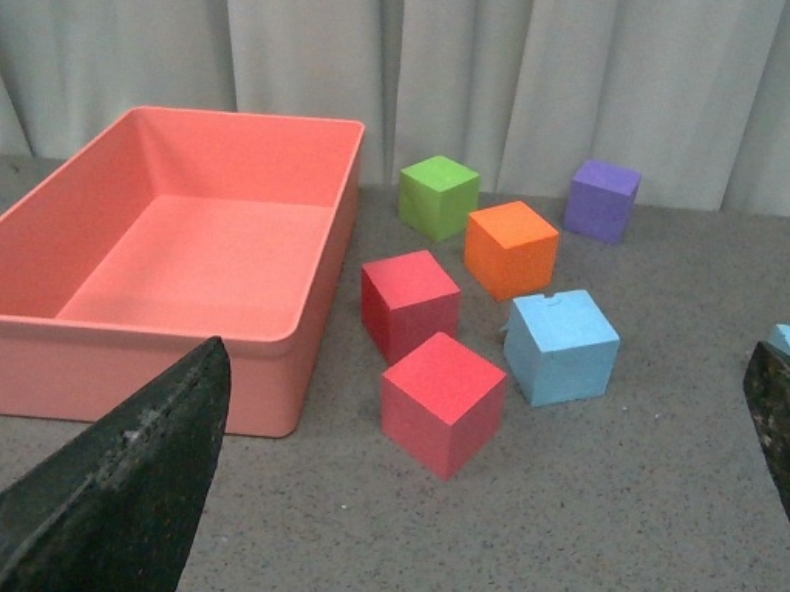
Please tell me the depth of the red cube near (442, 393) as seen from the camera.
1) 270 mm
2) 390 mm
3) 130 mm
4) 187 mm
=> 2) 390 mm
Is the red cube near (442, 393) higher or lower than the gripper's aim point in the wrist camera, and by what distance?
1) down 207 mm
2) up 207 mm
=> 1) down 207 mm
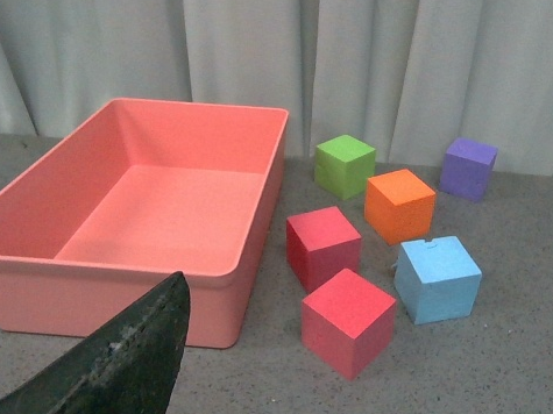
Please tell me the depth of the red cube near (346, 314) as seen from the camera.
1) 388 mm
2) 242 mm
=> 1) 388 mm
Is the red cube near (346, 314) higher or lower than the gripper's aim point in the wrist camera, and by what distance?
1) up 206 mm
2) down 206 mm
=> 2) down 206 mm
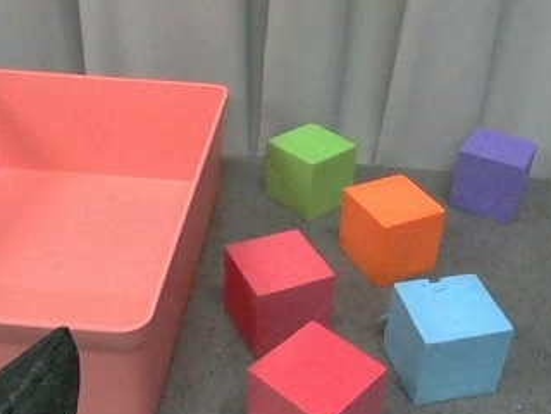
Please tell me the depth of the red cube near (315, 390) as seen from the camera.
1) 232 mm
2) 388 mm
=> 2) 388 mm
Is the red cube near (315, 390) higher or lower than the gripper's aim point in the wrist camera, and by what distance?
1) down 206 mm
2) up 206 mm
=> 1) down 206 mm
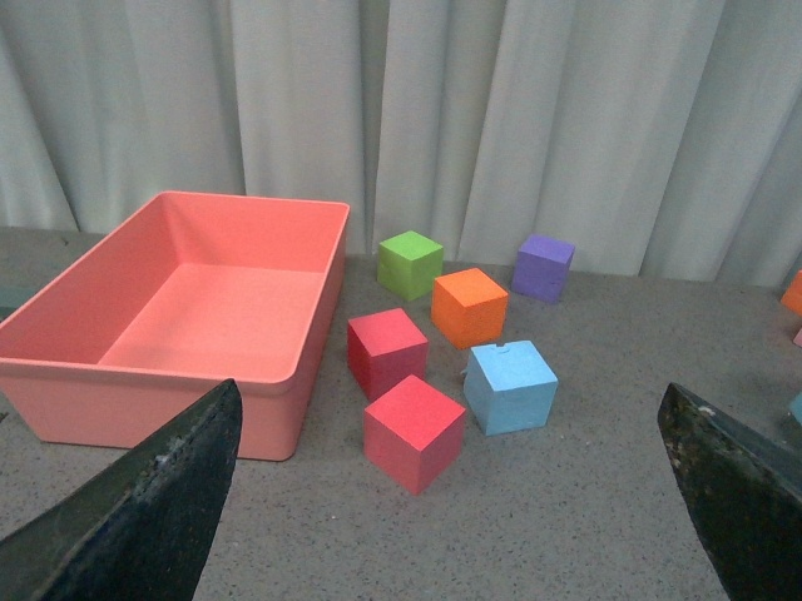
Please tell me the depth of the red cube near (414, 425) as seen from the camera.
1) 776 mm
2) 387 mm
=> 2) 387 mm
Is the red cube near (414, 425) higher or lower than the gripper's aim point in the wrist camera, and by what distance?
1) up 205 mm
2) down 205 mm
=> 2) down 205 mm
